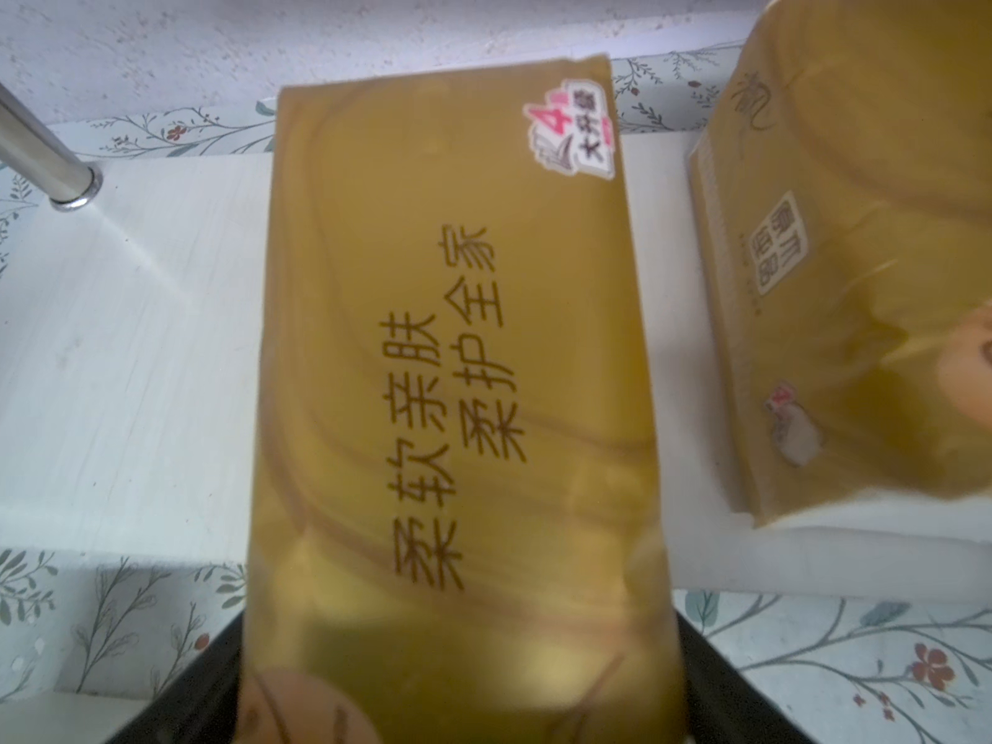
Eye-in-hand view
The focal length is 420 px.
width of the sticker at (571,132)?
1.8cm
